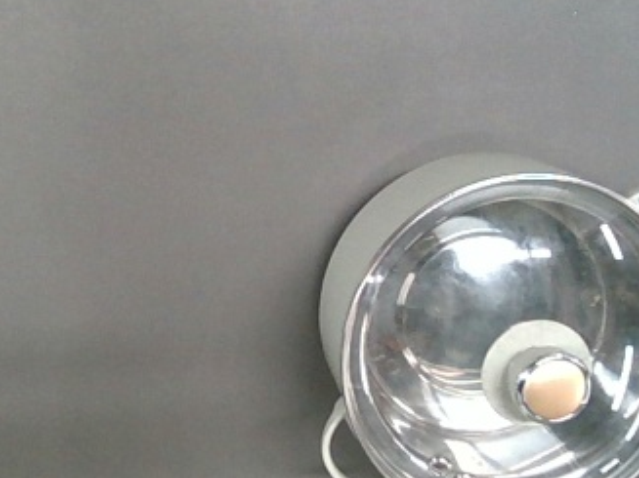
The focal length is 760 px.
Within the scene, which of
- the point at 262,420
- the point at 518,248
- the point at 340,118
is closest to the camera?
the point at 518,248

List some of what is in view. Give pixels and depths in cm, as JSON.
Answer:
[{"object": "grey pot", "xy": [511, 350], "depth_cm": 47.8}]

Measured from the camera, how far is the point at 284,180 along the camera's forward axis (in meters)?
0.610

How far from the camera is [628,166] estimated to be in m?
0.638

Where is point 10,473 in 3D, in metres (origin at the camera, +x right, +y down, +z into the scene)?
(-0.270, 0.205, 0.629)

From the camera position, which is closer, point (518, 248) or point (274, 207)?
point (518, 248)

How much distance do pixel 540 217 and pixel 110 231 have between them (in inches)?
12.95

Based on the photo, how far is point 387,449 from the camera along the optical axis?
51.7cm

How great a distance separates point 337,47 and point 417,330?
0.227 metres

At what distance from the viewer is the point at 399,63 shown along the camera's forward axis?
603mm

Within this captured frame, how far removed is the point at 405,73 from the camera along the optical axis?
0.605 metres

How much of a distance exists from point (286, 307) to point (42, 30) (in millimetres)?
293

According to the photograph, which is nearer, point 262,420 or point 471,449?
point 471,449

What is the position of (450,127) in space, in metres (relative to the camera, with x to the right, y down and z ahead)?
(0.102, -0.088, 0.617)

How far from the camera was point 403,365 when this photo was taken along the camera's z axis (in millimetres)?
597

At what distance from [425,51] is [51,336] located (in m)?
0.380

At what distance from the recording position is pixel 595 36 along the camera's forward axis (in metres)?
0.616

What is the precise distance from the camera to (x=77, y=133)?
584mm
